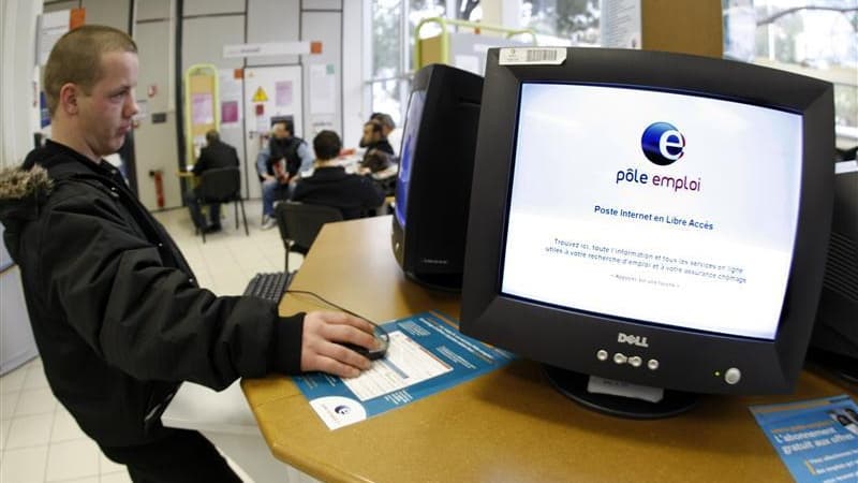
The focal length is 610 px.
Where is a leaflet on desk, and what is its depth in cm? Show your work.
Pixel: (402, 370)
Edge pixels: (310, 405), (505, 351)
Apparent size = √((505 - 310)² + (405 - 351)²) = 202 px
Actual size ≈ 31.2 cm
Distance = focal length × actual size / apparent size = 610 × 31.2 / 202 = 94.2 cm
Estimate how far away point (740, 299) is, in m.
0.790
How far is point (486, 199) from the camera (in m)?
0.876
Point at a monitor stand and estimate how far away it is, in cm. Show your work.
Pixel: (618, 403)
Edge pixels: (548, 379), (689, 409)
Apparent size = √((689 - 548)² + (409 - 379)²) = 144 px
Actual size ≈ 20.2 cm
Distance = focal length × actual size / apparent size = 610 × 20.2 / 144 = 85.6 cm
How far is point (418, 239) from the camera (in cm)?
122.7
